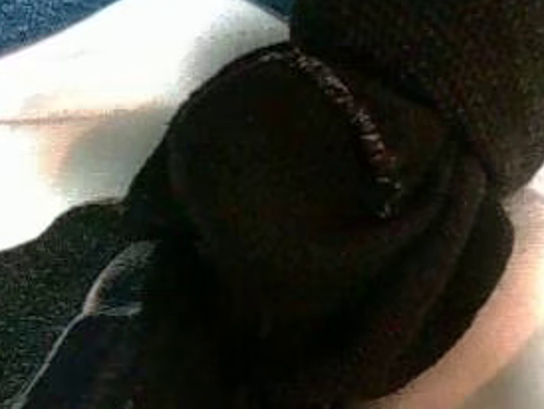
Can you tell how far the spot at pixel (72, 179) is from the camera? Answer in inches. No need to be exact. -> 5 inches
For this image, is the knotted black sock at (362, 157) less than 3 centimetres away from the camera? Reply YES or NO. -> NO
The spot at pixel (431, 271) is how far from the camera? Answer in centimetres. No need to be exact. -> 8 centimetres
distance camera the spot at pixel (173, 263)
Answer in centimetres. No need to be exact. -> 8 centimetres
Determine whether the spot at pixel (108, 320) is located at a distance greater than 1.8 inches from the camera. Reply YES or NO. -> YES
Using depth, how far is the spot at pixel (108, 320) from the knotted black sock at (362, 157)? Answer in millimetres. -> 28 millimetres
